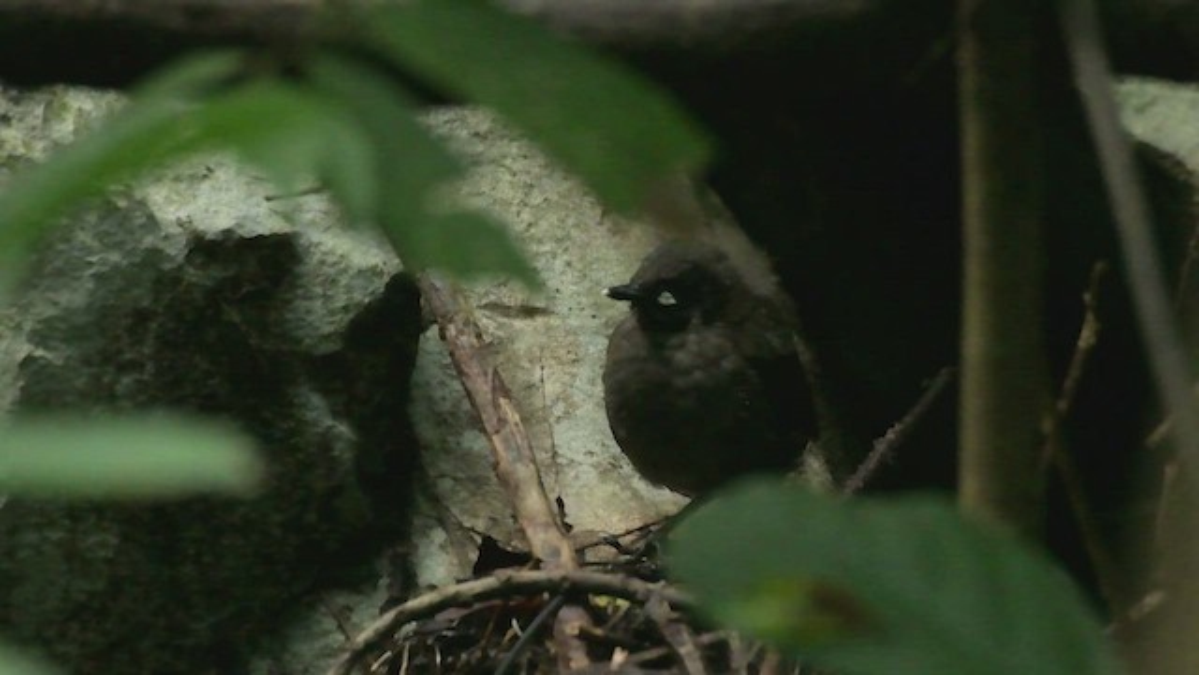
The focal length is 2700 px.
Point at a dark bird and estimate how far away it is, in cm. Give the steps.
Location: (707, 370)
Endpoints: (686, 242), (722, 482)
Size in pixels = √((722 - 686)² + (482 - 242)²) = 243 px
Actual size ≈ 6.5 cm
Depth = focal length · actual size / size in pixels = 2700 · 6.5 / 243 = 72.2 cm
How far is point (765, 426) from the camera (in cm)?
71.8
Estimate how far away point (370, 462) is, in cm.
70.4
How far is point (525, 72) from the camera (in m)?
0.34
